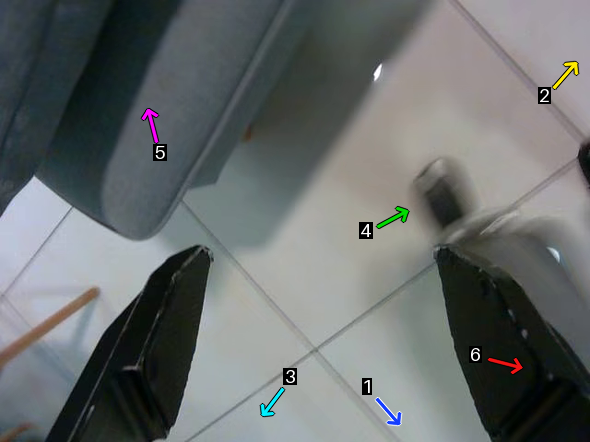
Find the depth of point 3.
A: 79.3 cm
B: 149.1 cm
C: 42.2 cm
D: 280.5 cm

A

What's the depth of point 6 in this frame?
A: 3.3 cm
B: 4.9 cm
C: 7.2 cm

C

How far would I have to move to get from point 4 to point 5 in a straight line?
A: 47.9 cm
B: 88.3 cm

A

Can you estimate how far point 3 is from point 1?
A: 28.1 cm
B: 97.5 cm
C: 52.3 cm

A

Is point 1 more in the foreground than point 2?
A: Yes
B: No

B

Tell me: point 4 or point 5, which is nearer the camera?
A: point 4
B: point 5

B

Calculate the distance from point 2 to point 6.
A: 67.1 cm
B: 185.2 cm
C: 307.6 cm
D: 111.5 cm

A

